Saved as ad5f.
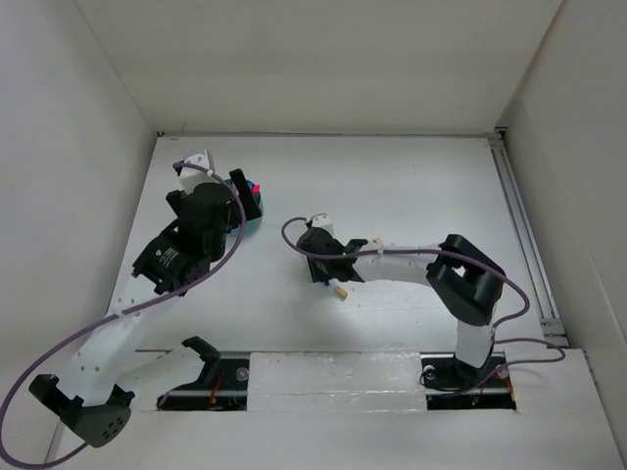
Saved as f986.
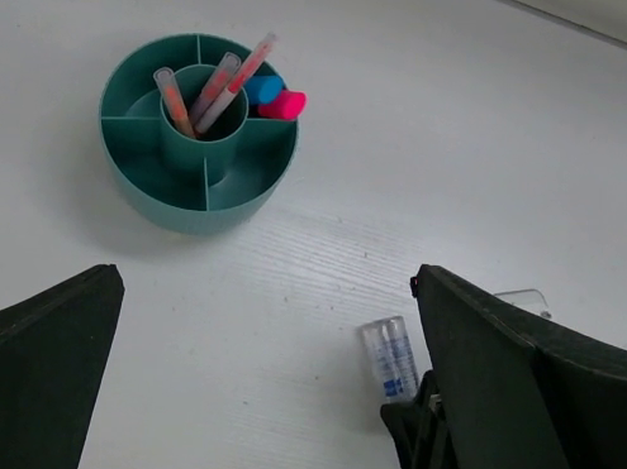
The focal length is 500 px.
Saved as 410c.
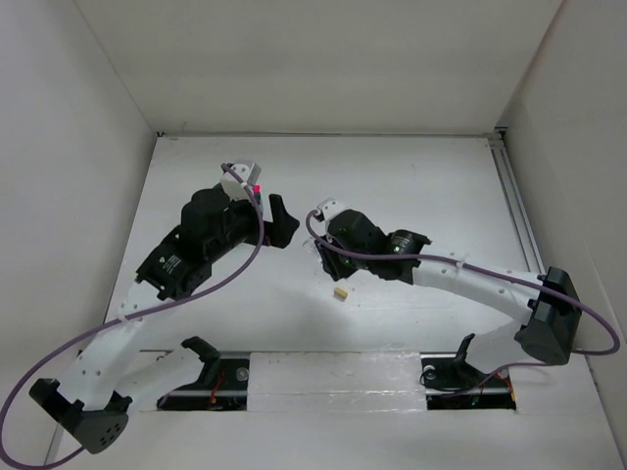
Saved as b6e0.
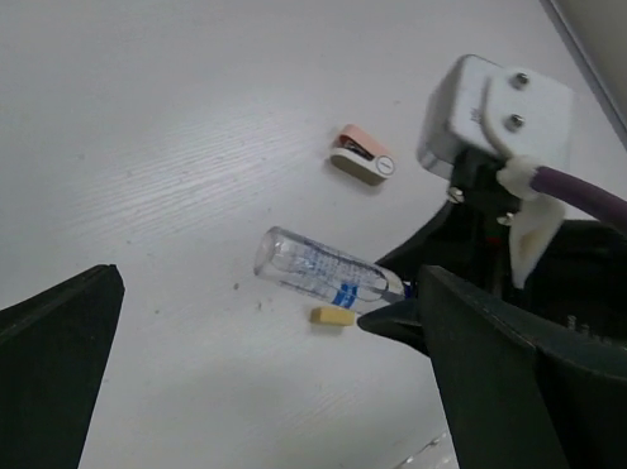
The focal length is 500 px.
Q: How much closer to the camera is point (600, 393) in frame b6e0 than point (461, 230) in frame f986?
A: 0.448 metres
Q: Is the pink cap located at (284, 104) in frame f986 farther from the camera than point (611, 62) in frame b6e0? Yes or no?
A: No
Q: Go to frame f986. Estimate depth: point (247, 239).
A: Approximately 0.449 metres
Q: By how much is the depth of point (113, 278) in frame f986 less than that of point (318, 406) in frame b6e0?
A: 0.293 metres
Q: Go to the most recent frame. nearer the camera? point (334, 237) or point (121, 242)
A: Point (121, 242)
